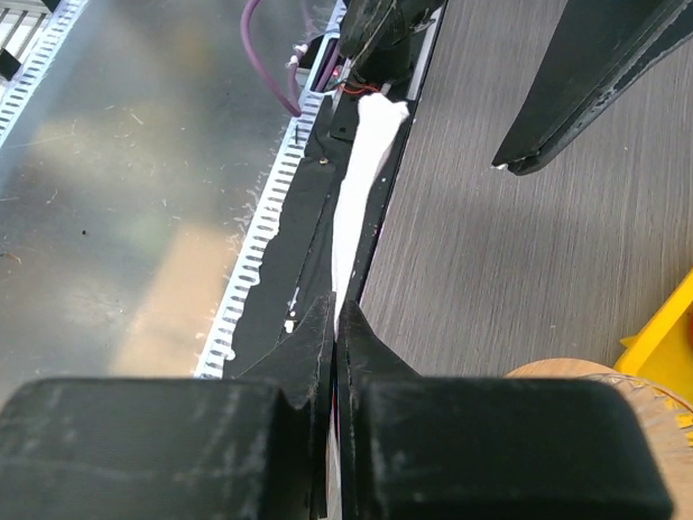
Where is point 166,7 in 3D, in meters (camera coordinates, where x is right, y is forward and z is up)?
(-0.234, 0.560, 0.328)

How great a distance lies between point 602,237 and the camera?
0.414m

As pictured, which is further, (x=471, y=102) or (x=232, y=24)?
(x=232, y=24)

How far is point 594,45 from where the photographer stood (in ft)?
0.425

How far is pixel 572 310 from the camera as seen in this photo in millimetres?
396

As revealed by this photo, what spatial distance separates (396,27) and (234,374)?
1.123 ft

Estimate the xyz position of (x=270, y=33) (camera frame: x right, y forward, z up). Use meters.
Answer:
(-0.093, 0.532, 0.278)

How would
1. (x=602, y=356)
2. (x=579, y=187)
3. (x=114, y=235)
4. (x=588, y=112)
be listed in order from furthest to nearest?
1. (x=114, y=235)
2. (x=579, y=187)
3. (x=602, y=356)
4. (x=588, y=112)

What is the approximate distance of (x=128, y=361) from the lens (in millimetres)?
419

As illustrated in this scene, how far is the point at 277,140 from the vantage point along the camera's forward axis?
0.481 m

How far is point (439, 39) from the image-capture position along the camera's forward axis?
50.4cm

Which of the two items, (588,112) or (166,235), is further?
(166,235)

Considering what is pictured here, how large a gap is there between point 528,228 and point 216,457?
0.437 metres

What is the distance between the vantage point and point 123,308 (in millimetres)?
437

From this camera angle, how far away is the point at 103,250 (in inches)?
18.06

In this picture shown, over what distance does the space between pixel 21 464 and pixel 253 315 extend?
0.398 metres

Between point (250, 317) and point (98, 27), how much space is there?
0.449 metres

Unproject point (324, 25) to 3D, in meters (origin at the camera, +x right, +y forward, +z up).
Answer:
(-0.027, 0.528, 0.286)

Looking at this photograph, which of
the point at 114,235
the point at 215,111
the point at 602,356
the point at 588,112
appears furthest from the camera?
the point at 215,111

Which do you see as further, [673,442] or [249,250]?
[249,250]

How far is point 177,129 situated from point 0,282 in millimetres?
249

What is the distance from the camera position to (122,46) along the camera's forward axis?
0.546 m

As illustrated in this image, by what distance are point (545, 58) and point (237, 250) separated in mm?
349
